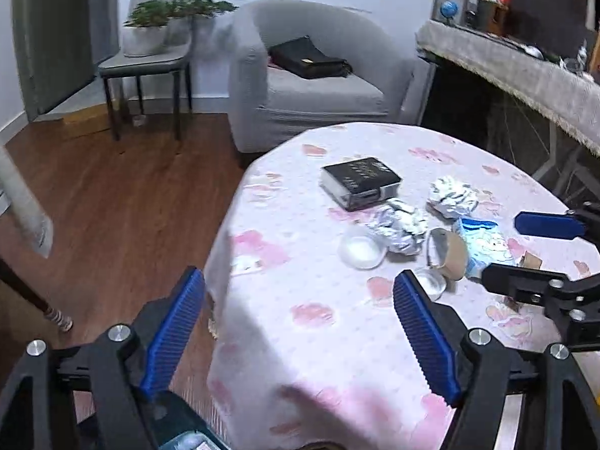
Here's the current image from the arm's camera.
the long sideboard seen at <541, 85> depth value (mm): 776
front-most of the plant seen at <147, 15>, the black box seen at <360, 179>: black box
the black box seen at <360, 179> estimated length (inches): 3
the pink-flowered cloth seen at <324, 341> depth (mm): 187
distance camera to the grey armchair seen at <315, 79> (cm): 119
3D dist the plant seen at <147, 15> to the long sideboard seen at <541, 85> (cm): 152
